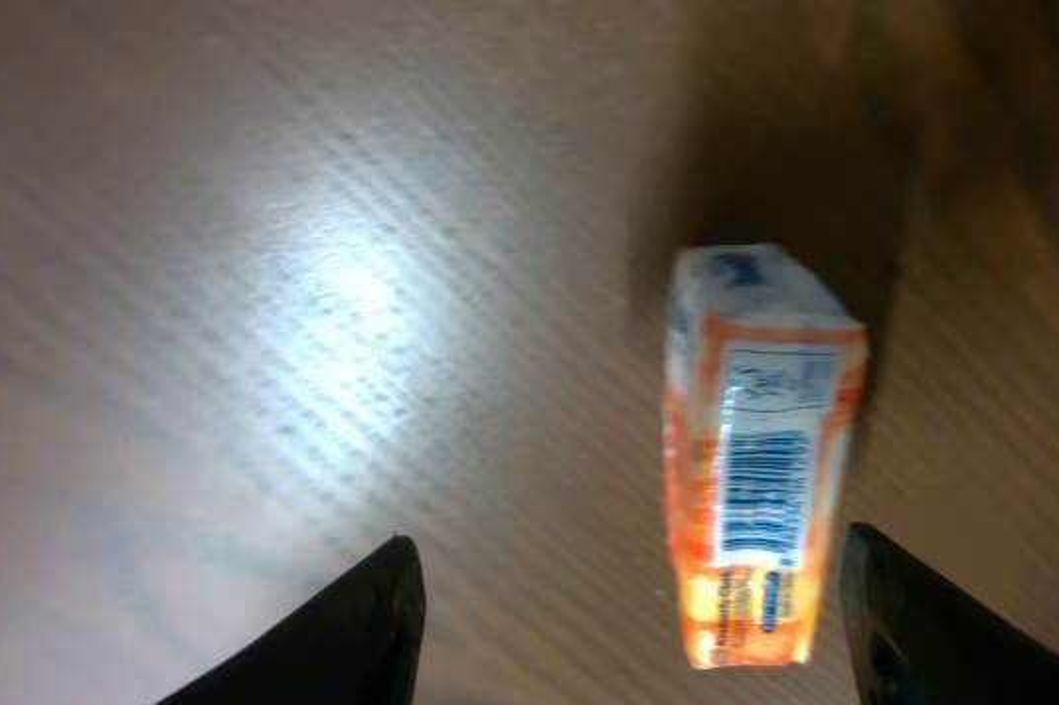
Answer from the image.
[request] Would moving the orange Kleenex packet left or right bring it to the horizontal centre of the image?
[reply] left
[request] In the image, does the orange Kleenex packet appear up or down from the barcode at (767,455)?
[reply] up
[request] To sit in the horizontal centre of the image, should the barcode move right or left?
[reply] left
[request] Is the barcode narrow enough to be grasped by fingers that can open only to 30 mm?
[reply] yep
